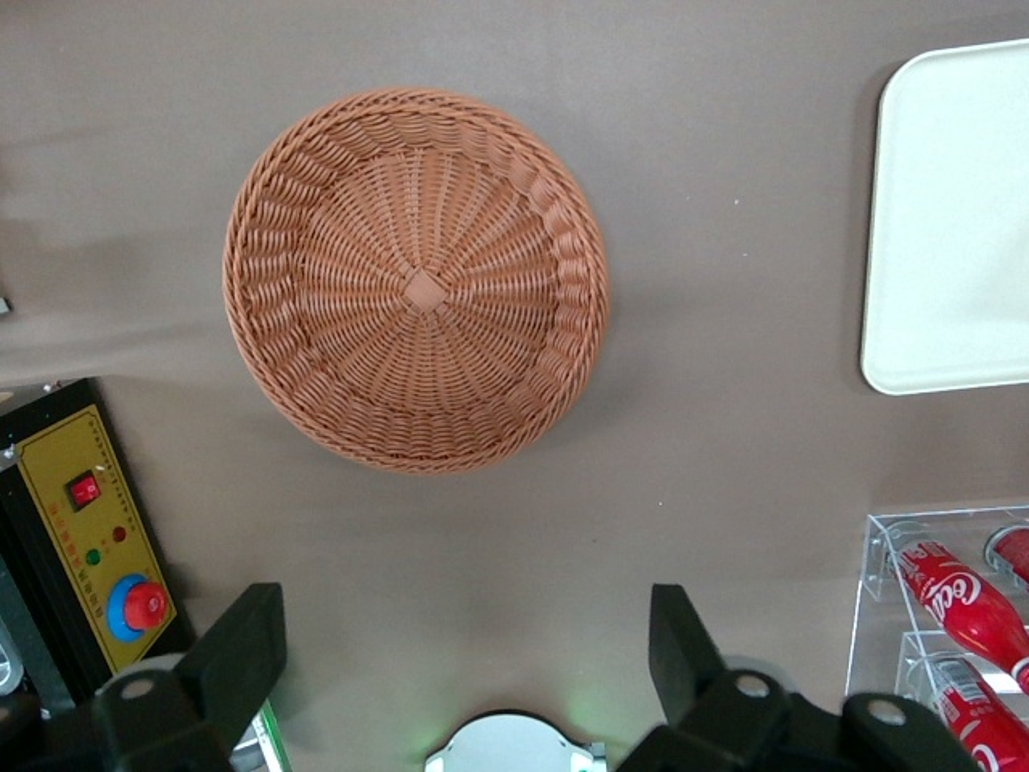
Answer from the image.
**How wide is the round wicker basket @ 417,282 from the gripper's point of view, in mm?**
The physical width of the round wicker basket @ 417,282 comes out to 288 mm.

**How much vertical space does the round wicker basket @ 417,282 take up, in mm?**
The round wicker basket @ 417,282 stands 59 mm high.

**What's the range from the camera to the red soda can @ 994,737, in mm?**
The estimated depth of the red soda can @ 994,737 from the camera is 470 mm.

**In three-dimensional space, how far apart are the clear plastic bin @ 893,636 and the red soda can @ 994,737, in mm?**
The distance separating the clear plastic bin @ 893,636 and the red soda can @ 994,737 is roughly 157 mm.

